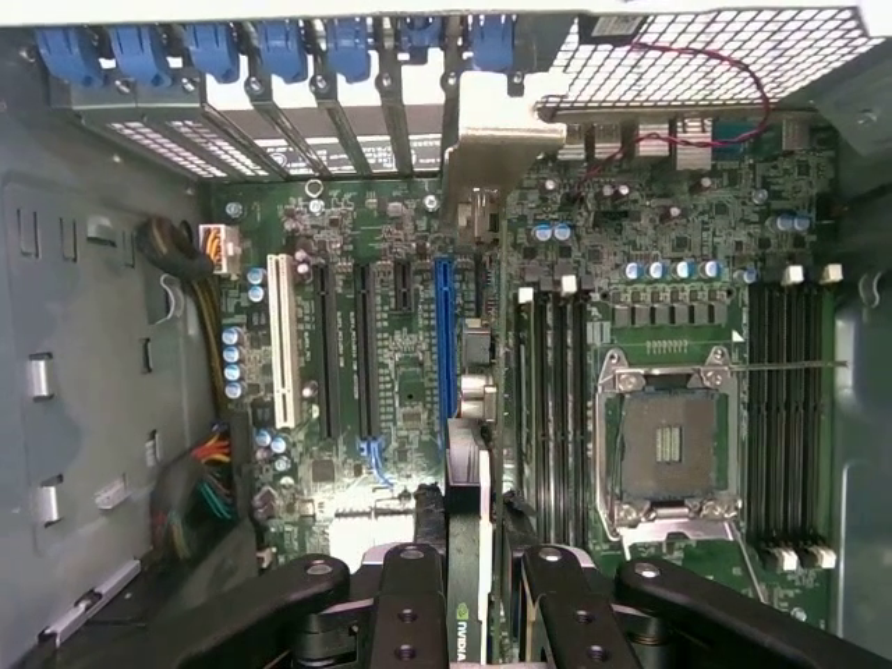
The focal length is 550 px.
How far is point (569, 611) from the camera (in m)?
0.09
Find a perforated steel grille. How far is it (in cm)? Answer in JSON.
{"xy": [790, 48], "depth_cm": 18.2}
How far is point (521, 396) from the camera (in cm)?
28.5
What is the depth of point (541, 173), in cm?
27.9
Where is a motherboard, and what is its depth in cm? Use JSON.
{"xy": [648, 300], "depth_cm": 28.4}
